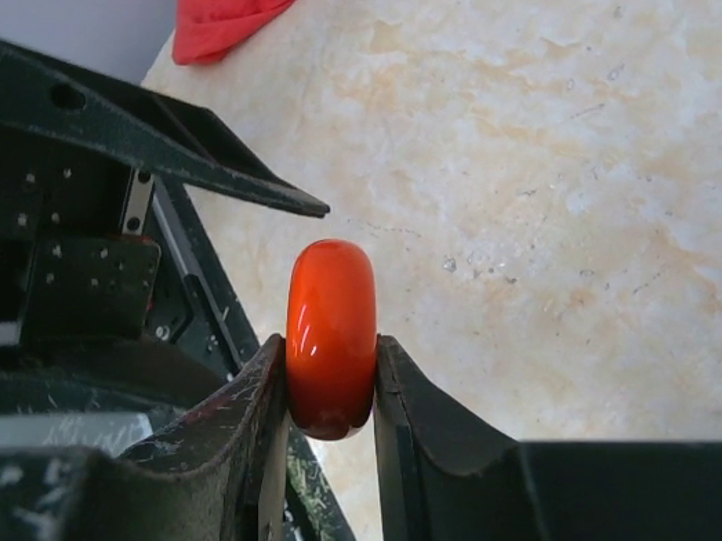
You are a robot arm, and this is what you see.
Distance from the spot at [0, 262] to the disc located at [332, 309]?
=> roughly 5.5 in
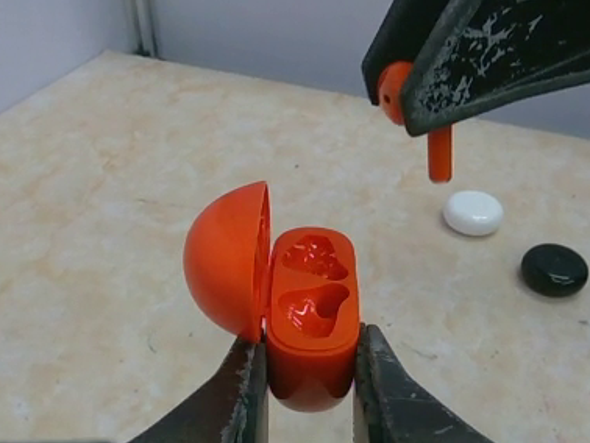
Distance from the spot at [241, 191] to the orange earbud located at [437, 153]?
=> roughly 2.0 in
